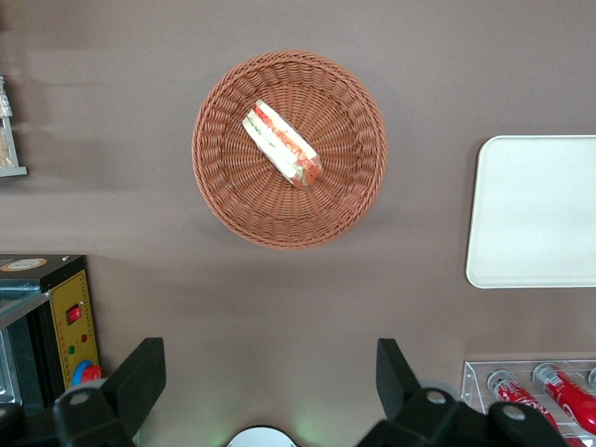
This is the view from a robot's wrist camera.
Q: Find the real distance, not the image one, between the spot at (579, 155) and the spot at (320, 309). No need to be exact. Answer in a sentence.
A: The vector from the spot at (579, 155) to the spot at (320, 309) has a length of 51 cm.
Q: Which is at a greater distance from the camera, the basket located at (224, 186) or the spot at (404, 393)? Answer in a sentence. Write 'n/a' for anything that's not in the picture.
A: Between the basket located at (224, 186) and the spot at (404, 393), the object deeper in the scene is the basket located at (224, 186).
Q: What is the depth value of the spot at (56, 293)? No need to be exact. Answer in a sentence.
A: Relative to the camera, the spot at (56, 293) sits at a depth of 55 cm.
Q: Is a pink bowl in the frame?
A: No.
